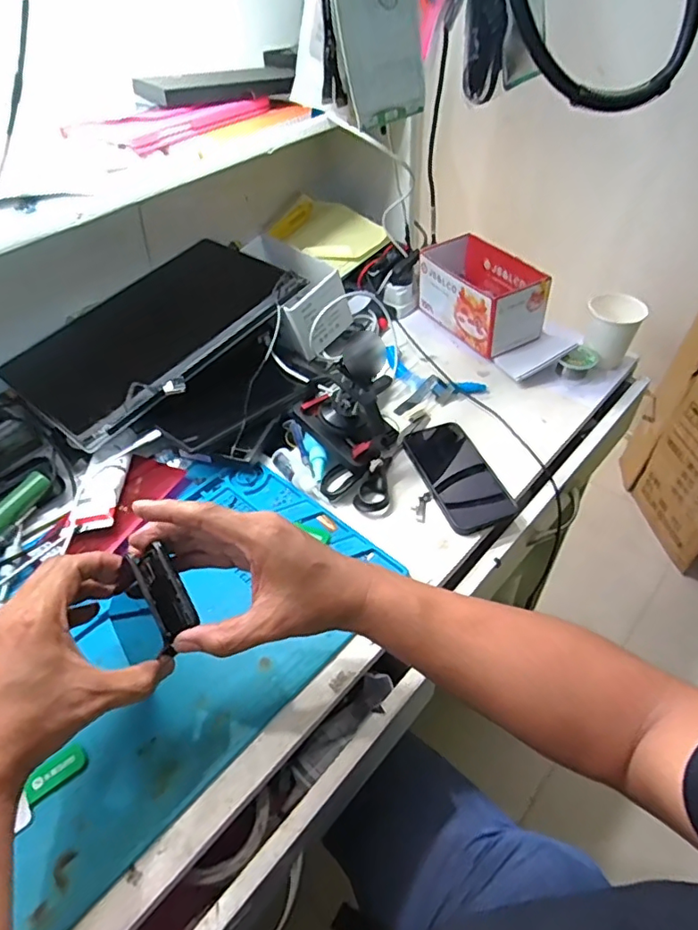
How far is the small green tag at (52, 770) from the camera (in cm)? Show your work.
Opposite edges: (24, 795), (85, 751)
Physical span ≈ 5.8 cm
Span in the image = √((85 - 24)² + (795 - 751)²) = 75 px
Focal length ≈ 540 px
Depth = focal length · physical span / span in the image = 540 · 5.8 / 75 = 41.8 cm
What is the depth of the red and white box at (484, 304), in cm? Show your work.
Opposite edges: (419, 261), (542, 331)
Physical span ≈ 20.9 cm
Span in the image = √((542 - 419)² + (331 - 261)²) = 142 px
Depth = focal length · physical span / span in the image = 540 · 20.9 / 142 = 79.5 cm
